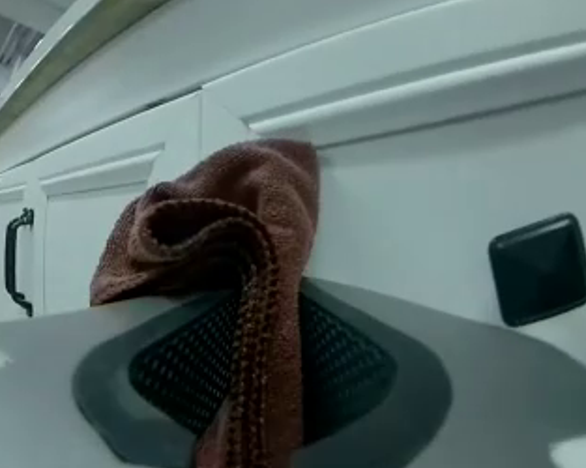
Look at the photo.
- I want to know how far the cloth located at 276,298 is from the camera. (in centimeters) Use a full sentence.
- Looking through the camera, the cloth located at 276,298 is about 10.1 centimeters away.
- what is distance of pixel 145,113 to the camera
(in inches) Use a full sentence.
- The distance from the camera to pixel 145,113 is 6.6 inches.
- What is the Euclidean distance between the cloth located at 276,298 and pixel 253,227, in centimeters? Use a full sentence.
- distance from the cloth located at 276,298 to pixel 253,227 is roughly 2.6 centimeters
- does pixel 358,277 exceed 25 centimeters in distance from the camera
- No.
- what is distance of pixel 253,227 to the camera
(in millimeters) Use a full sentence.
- Relative to the camera, pixel 253,227 sits at a depth of 96 millimeters.
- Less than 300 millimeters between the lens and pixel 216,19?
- Yes.
